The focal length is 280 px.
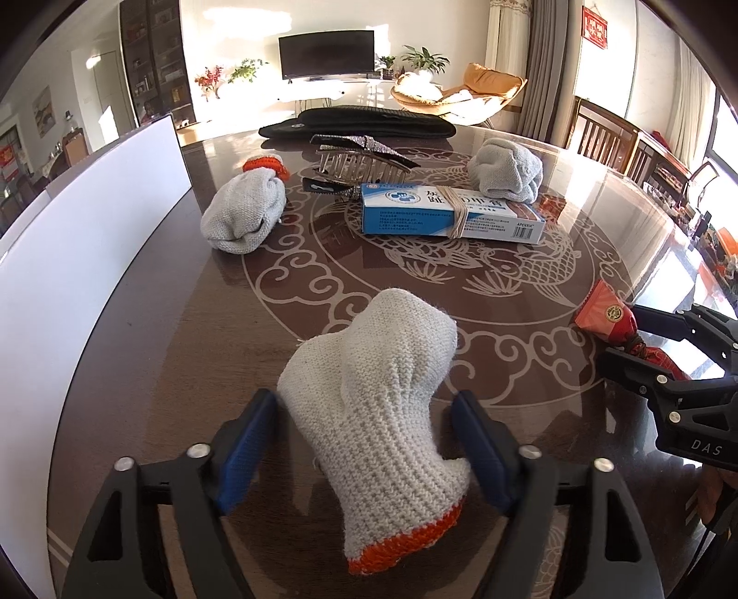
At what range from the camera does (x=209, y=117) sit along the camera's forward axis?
200.8 centimetres

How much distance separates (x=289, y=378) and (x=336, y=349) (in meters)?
0.020

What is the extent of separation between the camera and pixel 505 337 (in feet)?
0.476

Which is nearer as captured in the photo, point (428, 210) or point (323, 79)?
point (428, 210)

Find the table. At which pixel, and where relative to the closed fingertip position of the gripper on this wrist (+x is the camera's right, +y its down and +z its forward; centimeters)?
(139,369), offset (-13.5, -0.5, 0.1)

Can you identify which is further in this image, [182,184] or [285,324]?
[182,184]

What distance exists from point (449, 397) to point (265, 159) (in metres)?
0.219

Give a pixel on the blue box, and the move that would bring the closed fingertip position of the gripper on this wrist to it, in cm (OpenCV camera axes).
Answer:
[450,213], offset (6.0, -10.7, 4.6)

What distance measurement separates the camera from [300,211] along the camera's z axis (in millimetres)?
220

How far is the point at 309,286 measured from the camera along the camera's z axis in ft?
0.551

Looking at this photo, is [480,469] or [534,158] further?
[534,158]

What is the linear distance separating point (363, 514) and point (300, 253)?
0.532 feet

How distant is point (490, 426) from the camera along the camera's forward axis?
0.275 ft

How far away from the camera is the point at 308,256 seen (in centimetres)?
18.5

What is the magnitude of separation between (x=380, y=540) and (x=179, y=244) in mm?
249

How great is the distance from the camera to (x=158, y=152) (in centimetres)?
19.7

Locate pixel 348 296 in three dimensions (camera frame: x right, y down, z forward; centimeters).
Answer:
(-0.8, -1.3, 16.3)

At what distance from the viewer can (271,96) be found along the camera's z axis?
195.1cm

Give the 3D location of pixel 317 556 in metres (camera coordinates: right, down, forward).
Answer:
(-0.018, 0.094, 0.083)
